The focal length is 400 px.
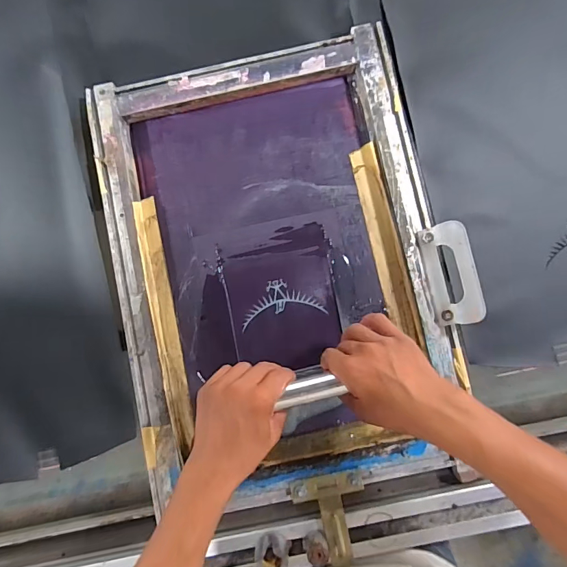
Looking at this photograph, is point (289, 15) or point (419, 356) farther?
point (289, 15)

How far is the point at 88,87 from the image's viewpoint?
20.14 inches

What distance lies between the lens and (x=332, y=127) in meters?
0.530

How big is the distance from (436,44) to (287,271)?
0.363 m

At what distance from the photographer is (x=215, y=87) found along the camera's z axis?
0.509m

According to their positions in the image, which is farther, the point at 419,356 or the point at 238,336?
the point at 238,336

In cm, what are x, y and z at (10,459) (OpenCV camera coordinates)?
(-35.1, 22.5, 50.4)

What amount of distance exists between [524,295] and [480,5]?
1.275ft

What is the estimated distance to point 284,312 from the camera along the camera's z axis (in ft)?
1.698

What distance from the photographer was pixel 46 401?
0.512m

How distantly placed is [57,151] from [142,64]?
0.167 metres

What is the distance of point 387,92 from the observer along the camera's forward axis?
0.506 metres

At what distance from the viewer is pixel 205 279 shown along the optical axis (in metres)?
0.520

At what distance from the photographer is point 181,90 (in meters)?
0.510

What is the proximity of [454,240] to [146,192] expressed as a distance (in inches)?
15.66

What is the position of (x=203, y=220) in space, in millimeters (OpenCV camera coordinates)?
(-106, -84, 522)

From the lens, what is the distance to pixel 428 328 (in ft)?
1.603

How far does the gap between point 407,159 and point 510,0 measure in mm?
261

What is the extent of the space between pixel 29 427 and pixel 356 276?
0.469 metres

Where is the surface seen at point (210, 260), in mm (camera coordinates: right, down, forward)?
(-97, -31, 521)
